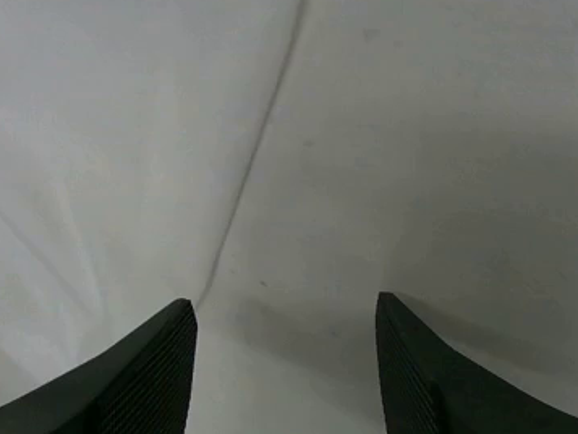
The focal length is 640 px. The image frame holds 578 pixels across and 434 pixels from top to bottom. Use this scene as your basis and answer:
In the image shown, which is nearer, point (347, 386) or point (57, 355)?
point (347, 386)

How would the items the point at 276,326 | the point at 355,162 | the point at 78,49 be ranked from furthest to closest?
the point at 78,49 > the point at 276,326 > the point at 355,162

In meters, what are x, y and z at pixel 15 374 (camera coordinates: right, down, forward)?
(-0.105, 0.061, 0.245)

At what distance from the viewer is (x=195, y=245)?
183mm

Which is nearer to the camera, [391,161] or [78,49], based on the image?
[391,161]

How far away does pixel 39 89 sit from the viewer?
0.695 ft

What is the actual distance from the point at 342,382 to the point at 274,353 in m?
0.02

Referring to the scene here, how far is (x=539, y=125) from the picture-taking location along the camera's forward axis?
0.13 m

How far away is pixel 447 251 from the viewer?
14.2 centimetres

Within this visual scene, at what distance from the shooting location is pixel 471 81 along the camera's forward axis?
13.3cm

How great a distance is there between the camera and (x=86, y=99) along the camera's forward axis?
19.9 centimetres

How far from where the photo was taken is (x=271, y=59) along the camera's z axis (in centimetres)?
16.0

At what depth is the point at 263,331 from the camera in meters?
0.17

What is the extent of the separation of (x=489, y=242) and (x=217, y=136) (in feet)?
0.25

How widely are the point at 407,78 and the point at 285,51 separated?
0.108ft

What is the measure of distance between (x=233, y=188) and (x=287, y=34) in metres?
0.04

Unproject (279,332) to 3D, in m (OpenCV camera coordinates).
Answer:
(-0.003, 0.031, 0.171)

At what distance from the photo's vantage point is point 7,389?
0.818 ft

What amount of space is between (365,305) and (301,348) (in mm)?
24

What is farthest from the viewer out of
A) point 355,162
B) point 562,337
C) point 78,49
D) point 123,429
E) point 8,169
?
point 8,169

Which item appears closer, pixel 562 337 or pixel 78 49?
pixel 562 337

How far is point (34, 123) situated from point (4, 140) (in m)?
0.02

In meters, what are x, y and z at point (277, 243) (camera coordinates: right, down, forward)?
(-0.003, 0.007, 0.167)
